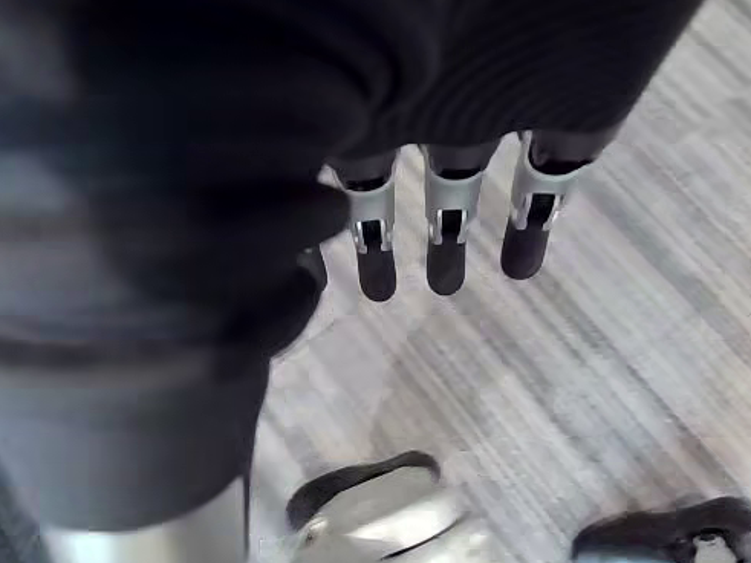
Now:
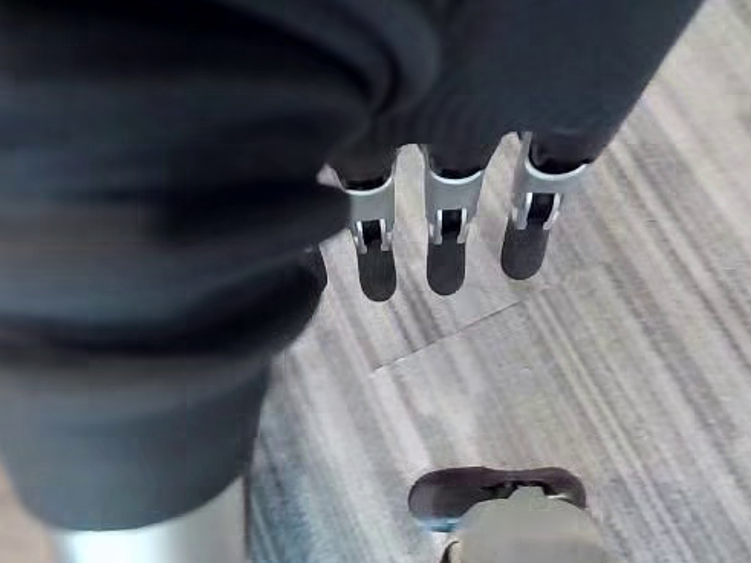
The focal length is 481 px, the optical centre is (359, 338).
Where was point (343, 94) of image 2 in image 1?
on the gripper
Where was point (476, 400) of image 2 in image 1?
[332, 407]
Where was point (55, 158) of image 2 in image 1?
on the gripper
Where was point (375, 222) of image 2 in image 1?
on the gripper
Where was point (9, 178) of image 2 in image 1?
on the gripper
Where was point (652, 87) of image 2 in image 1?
hidden
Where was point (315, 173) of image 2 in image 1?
on the gripper
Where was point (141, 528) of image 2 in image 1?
on the gripper
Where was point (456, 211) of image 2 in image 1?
on the gripper
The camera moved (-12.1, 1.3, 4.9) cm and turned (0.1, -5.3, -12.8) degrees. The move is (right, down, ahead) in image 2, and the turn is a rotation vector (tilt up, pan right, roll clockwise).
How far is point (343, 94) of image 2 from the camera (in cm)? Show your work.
In image 1: it moves with the camera, so can't triangulate
Depth ≈ 6.1 cm
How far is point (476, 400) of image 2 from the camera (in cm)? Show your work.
In image 1: (332, 407)
Lens distortion: small
With the camera's turn undone = (332, 407) rotated by (-0.1, 5.3, 12.8) degrees = (361, 405)
Shift in x = 361 - 476 = -115 px
Pixels from centre = 361 - 359 = 2 px
Depth = (focal length * move right - pixels from centre * move ahead) / shift = (481 * (-12.1) - 2 * 4.9) / (-115) = (-5820.1 - 9.8) / (-115) = -5829.9 / (-115) = 50.7 cm
